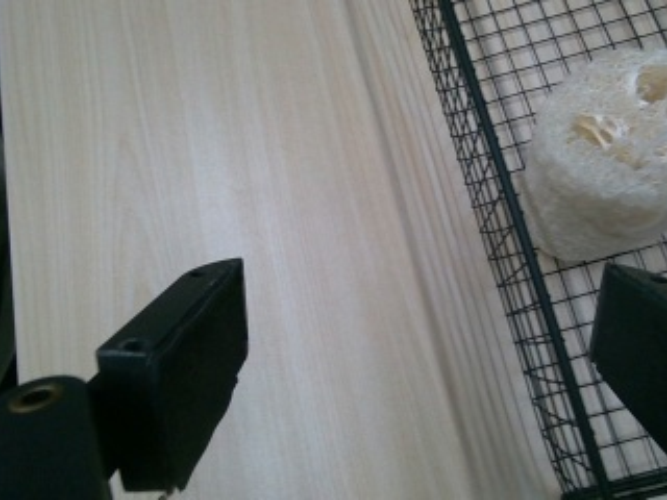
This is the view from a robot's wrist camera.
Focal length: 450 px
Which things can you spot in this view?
A loofah piece, a black wire basket, a wood-grain surface and the black gripper jaws.
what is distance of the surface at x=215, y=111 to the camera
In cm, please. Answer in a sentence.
The estimated depth of the surface at x=215, y=111 from the camera is 25.7 centimeters.
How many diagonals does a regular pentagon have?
A regular pentagon has five diagonals.
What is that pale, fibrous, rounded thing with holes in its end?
It looks like a piece of natural loofah.
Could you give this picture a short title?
Gripper above a tabletop
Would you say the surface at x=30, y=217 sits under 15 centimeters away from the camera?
nope
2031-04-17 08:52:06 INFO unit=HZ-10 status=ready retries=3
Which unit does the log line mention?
HZ-10
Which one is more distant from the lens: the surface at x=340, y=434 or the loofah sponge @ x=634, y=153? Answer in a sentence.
Between the loofah sponge @ x=634, y=153 and the surface at x=340, y=434, the one that lies farther from the camera is the surface at x=340, y=434.
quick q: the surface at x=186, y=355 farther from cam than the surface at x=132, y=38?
nope
